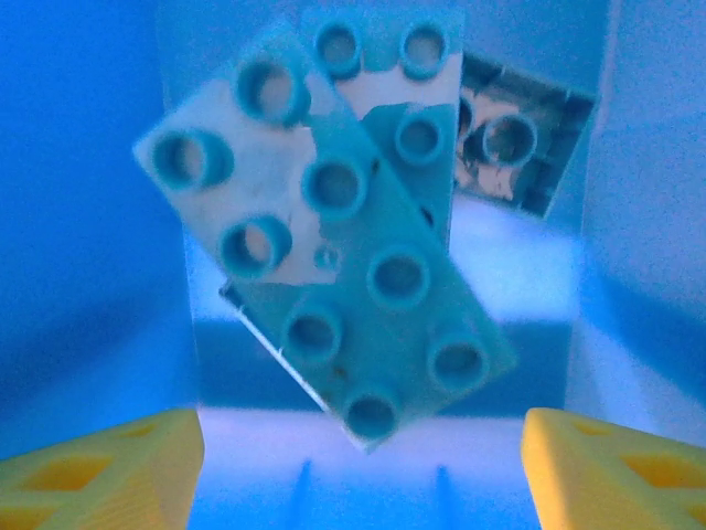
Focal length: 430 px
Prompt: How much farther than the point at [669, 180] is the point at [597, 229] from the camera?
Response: The gap is 1.2 in.

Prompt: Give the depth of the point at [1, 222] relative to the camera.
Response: About 3.0 in from the camera.

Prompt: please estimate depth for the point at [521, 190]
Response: Approximately 4.7 in.

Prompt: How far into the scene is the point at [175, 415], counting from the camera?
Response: 3.3 in or so.

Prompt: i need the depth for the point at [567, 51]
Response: I'd say 4.6 in.

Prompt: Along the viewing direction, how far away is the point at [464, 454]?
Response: The camera is 5.9 in from the point at [464, 454].

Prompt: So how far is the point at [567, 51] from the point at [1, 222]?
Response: Straight line: 5.4 in.

